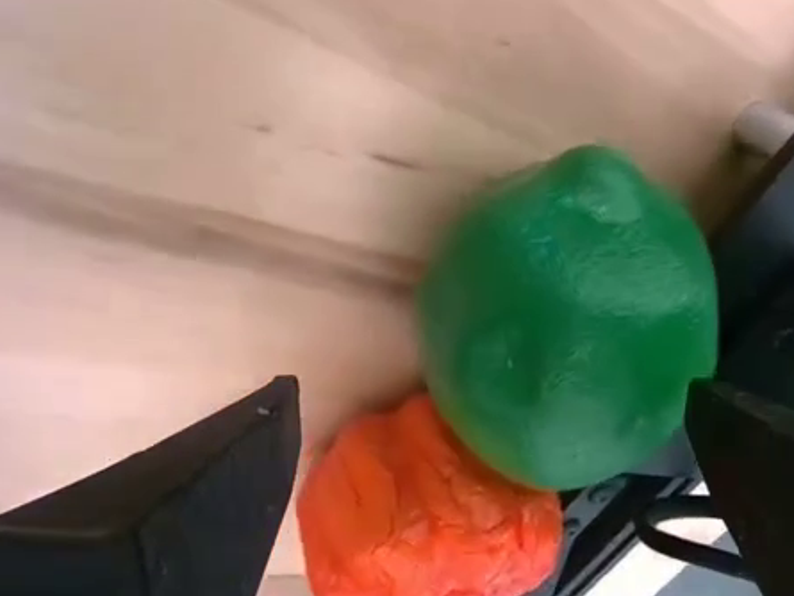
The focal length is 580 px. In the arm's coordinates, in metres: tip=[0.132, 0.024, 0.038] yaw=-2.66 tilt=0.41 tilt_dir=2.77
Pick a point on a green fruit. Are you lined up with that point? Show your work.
Green fruit: at (570, 314)
Going straight down, the gripper lands at: (478, 346)
Offset right in the picture ≈ 0.016 m
Offset up in the picture ≈ 0.010 m
Picture right, in the arm's axes = (cos(yaw), sin(yaw)) = (cos(-2.66), sin(-2.66)) = (-0.886, -0.463)
Picture up, in the arm's axes = (-sin(yaw), cos(yaw)) = (0.463, -0.886)
Move = offset right · picture right + offset up · picture up = 0.016 · (-0.886, -0.463) + 0.010 · (0.463, -0.886) = (-0.010, -0.016) m
Goal = tip + move = (0.132, 0.024) + (-0.010, -0.016) = (0.122, 0.008) m
Length of the move = √((-0.010)² + (-0.016)²) = 0.019 m
Lined up (within 0.02 m)? 0.019 < 0.02, so yes
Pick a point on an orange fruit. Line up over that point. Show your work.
Orange fruit: at (427, 518)
Going straight down, the gripper lands at: (478, 346)
Offset right in the picture ≈ -0.013 m
Offset up in the picture ≈ -0.057 m
Picture right, in the arm's axes = (cos(yaw), sin(yaw)) = (cos(-2.66), sin(-2.66)) = (-0.886, -0.463)
Picture up, in the arm's axes = (-sin(yaw), cos(yaw)) = (0.463, -0.886)
Move = offset right · picture right + offset up · picture up = -0.013 · (-0.886, -0.463) + (-0.057) · (0.463, -0.886) = (-0.015, 0.057) m
Goal = tip + move = (0.132, 0.024) + (-0.015, 0.057) = (0.117, 0.081) m
Length of the move = √((-0.015)² + 0.057²) = 0.059 m
Lined up already (within 0.02 m)? 0.059 ≥ 0.02, so no
